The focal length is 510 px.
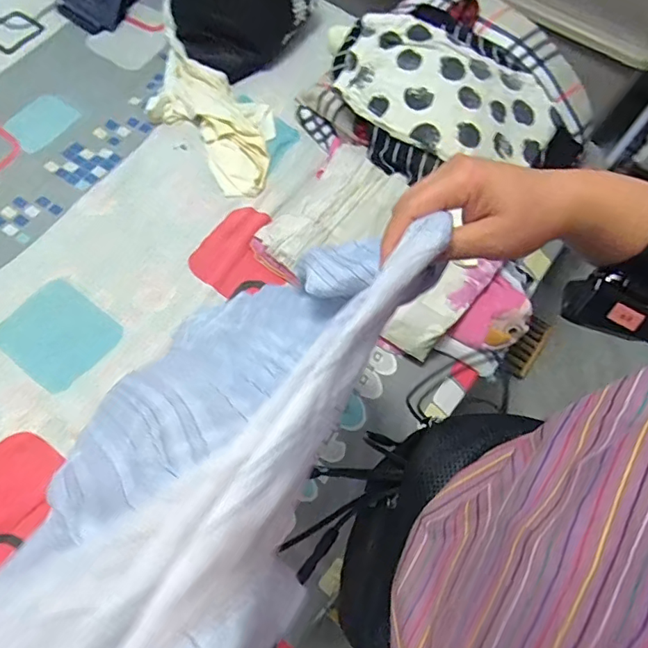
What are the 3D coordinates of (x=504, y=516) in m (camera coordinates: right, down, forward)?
(0.101, 0.108, 0.284)

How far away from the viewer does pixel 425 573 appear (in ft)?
1.123

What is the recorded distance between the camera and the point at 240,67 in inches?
50.41

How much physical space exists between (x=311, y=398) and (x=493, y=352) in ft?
2.677

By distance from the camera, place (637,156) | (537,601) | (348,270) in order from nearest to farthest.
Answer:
(537,601) → (348,270) → (637,156)

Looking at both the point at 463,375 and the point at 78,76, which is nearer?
the point at 463,375

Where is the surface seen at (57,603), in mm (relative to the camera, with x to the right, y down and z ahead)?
(-97, 102, 177)

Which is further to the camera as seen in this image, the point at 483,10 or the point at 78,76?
the point at 78,76

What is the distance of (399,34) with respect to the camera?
97.5cm

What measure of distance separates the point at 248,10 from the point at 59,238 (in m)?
0.663

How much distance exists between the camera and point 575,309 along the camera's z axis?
0.367m

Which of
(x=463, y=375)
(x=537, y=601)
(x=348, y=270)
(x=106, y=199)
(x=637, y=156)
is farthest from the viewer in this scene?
(x=637, y=156)

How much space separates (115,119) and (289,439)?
4.072 feet

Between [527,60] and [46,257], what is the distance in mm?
1078

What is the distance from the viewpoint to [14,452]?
2.748 feet

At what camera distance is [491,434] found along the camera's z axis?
0.433m

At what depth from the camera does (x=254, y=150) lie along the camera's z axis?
1.144 metres

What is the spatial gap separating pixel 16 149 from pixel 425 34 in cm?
91.4

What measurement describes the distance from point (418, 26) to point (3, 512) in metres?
1.113

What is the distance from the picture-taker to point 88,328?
3.131 feet

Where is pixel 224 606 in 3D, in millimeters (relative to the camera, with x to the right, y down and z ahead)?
(-32, 91, 159)

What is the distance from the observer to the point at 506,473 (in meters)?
0.315
